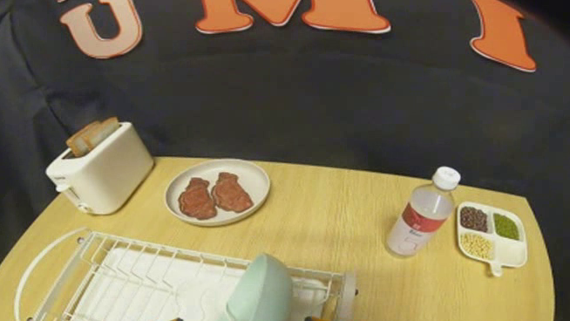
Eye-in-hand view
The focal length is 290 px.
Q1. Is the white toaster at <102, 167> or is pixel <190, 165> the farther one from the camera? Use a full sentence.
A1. From the camera's viewpoint, the farther of the white toaster at <102, 167> and pixel <190, 165> is pixel <190, 165>.

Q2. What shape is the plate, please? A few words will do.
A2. Round, like a circle

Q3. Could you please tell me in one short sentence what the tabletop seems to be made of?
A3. The tabletop seems to be made of light-coloured wood or a wood-look laminate.

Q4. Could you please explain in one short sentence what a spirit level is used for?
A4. A spirit level is used to check whether a surface is perfectly horizontal or vertical.

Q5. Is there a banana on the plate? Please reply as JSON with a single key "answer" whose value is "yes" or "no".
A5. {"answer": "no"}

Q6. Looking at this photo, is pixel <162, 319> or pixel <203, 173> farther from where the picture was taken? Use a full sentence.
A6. Of the two, pixel <162, 319> and pixel <203, 173>, the farther is pixel <203, 173>.

